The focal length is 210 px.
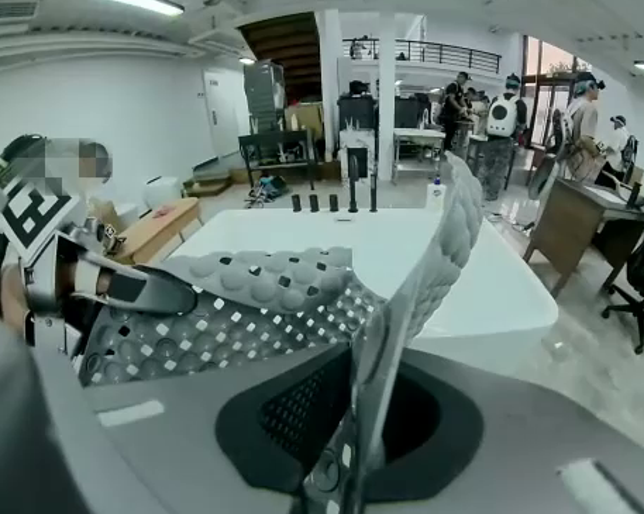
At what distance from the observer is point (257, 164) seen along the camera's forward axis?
3053 mm

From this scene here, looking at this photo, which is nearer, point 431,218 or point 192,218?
point 431,218

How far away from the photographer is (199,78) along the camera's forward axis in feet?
10.101

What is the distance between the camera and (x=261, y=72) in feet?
7.992

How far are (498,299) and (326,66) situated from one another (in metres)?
3.359

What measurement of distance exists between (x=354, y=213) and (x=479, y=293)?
665mm

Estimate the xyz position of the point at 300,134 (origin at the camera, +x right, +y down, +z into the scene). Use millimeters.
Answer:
(-305, -1526, 2435)

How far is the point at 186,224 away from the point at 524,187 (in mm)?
4439

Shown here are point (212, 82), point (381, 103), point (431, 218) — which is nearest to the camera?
point (431, 218)

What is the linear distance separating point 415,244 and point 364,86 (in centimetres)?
289.5

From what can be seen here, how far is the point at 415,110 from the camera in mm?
2436

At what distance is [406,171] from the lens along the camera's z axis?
8.647ft

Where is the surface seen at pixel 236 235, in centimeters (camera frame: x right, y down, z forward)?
(-42.4, -9.9, 103.0)

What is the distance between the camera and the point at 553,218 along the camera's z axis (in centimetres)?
87.5

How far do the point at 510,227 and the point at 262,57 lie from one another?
4.565m

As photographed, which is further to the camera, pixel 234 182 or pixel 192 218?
pixel 234 182

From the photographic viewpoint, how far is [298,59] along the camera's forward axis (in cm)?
283.2

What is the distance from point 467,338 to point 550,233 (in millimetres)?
1277

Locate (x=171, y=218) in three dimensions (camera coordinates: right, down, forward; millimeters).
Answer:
(-1200, -275, 1532)

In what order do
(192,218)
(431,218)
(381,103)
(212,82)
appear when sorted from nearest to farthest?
(431,218) < (192,218) < (381,103) < (212,82)

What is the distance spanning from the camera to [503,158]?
188.3cm

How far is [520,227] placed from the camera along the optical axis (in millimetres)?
1658
